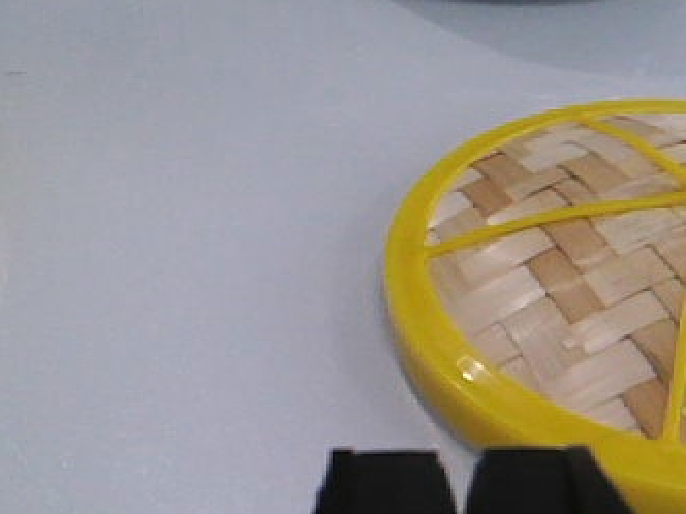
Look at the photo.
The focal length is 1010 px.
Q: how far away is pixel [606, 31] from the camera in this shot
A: Approximately 538 mm.
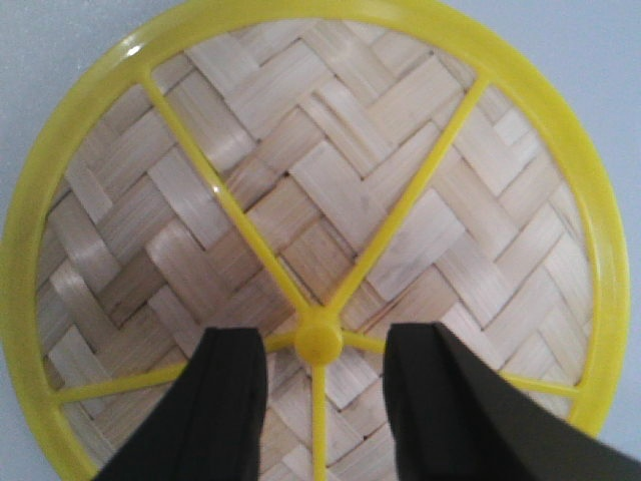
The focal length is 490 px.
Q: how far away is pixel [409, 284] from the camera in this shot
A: Approximately 154 mm.
